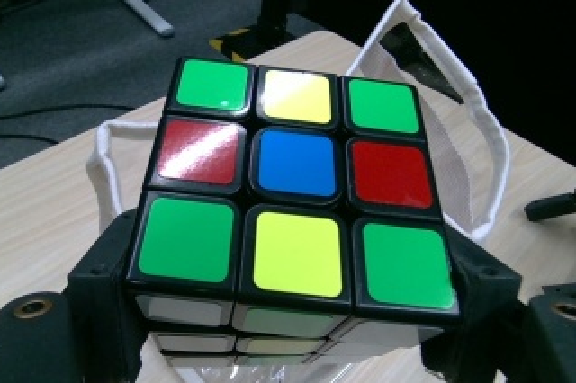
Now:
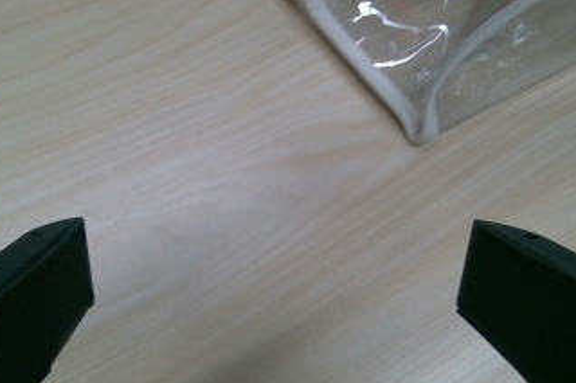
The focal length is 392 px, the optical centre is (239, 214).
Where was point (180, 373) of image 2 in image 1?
out of view
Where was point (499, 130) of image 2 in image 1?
out of view
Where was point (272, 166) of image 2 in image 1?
out of view
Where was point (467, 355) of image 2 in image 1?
out of view
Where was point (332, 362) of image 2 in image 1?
out of view
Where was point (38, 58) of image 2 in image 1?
out of view
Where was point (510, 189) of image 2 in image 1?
out of view
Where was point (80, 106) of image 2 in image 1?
out of view
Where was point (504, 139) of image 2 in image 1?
out of view
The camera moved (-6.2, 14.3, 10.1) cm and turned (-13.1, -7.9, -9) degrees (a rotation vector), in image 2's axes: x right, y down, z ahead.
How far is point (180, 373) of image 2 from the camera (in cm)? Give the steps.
Match in image 1: out of view, so can't triangulate
Depth ~ 15.1 cm
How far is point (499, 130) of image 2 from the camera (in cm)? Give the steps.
Match in image 1: out of view, so can't triangulate
Depth ~ 19.8 cm
